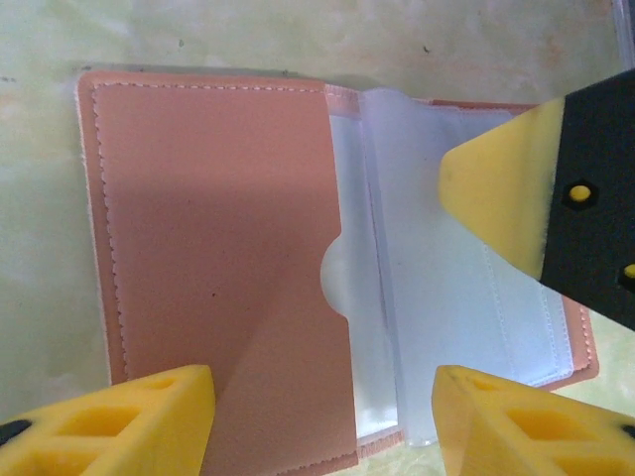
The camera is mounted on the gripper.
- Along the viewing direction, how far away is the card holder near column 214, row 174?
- 9.6 centimeters
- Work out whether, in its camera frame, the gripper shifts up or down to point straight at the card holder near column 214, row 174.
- Up
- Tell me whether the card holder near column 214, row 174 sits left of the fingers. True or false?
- True
